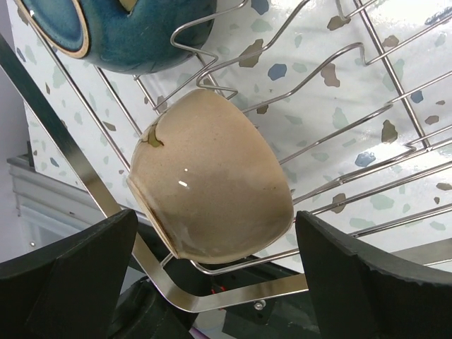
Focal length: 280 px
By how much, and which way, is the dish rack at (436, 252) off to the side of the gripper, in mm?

right by 108

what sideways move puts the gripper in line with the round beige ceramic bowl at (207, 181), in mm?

left by 3

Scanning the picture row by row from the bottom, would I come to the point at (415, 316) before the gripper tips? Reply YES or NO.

YES.

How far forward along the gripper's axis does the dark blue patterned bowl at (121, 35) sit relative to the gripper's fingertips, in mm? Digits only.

67

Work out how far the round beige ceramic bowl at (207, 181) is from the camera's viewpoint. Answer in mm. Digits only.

134

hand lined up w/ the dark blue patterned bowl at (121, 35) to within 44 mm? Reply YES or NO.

NO.

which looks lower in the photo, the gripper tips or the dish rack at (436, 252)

The dish rack at (436, 252).

